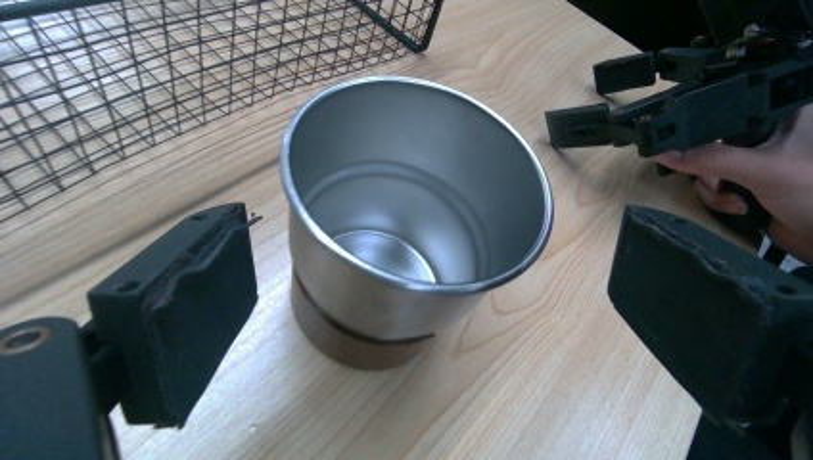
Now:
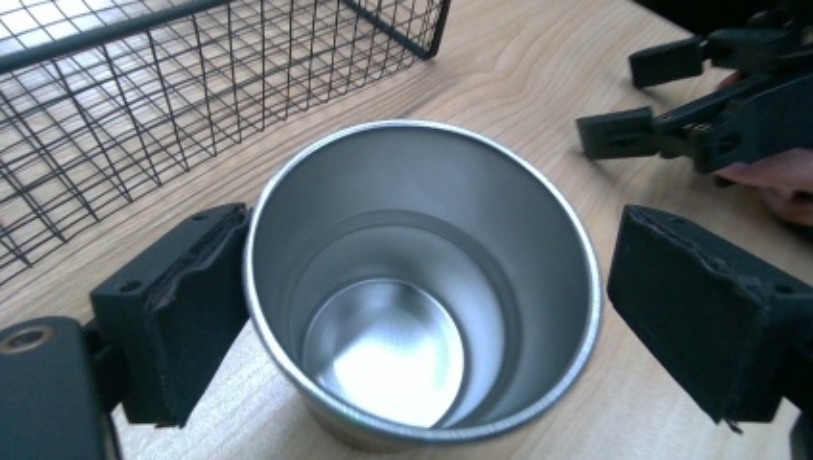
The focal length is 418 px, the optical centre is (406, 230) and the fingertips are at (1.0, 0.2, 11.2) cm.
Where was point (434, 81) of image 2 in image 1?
[424, 71]
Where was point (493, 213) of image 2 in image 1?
[469, 161]
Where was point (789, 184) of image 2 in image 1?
[714, 174]
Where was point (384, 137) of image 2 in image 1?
[382, 90]
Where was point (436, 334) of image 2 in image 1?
[418, 274]
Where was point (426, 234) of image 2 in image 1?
[413, 183]
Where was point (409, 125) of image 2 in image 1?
[404, 81]
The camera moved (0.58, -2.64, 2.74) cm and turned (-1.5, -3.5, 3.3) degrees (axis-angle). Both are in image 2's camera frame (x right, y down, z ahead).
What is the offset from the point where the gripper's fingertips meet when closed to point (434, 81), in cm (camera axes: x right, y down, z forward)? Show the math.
Match in image 1: (424, 71)
Lens distortion: small
Corrected for the turn = (424, 71) rotated by (1.5, 3.5, -3.3) degrees = (440, 56)
Shift in y = 56 - 81 = -25 px
Pixels from centre = 56 - 230 = -174 px
Depth = (focal length × move down - pixels from centre × move ahead) / shift = (418 × (-2.64) - (-174) × 2.74) / (-25) = (-1103.52 - (-476.76)) / (-25) = -626.76 / (-25) = 25.1 cm
Right of the camera = (x - centre x) × depth / focal length = (434 - 406) × 25.1 / 418 = 1.7 cm
Down from the camera = (y - centre y) × depth / focal length = (81 - 230) × 25.1 / 418 = -8.9 cm
From the fingertips = (right, down, depth) - fingertips = (1.7, -8.9, 25.1) - (1.0, 0.2, 11.2) = (0.7, -9.1, 13.9) cm
Between the fingers? no
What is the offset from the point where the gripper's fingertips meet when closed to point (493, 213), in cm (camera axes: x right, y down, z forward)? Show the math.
Match in image 1: (469, 161)
Lens distortion: small
Corrected for the turn = (469, 161) rotated by (1.5, 3.5, -3.3) degrees = (491, 145)
Shift in y = 145 - 213 = -68 px
Pixels from centre = 145 - 230 = -85 px
Depth = (focal length × move down - pixels from centre × move ahead) / shift = (418 × (-2.64) - (-85) × 2.74) / (-68) = (-1103.52 - (-232.9)) / (-68) = -870.62 / (-68) = 12.8 cm
Right of the camera = (x - centre x) × depth / focal length = (493 - 406) × 12.8 / 418 = 2.7 cm
Down from the camera = (y - centre y) × depth / focal length = (213 - 230) × 12.8 / 418 = -0.5 cm
From the fingertips = (right, down, depth) - fingertips = (2.7, -0.5, 12.8) - (1.0, 0.2, 11.2) = (1.7, -0.7, 1.6) cm
Between the fingers? no
